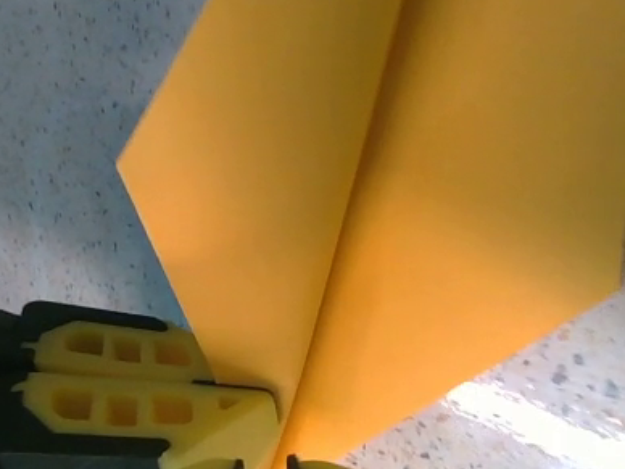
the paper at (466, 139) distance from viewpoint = 13.4 cm
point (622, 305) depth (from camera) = 12.2 cm
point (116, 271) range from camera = 24.1 cm
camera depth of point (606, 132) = 11.9 cm
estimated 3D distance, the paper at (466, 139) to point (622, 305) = 4.4 cm
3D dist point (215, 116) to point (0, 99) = 21.6 cm
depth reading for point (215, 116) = 12.0 cm
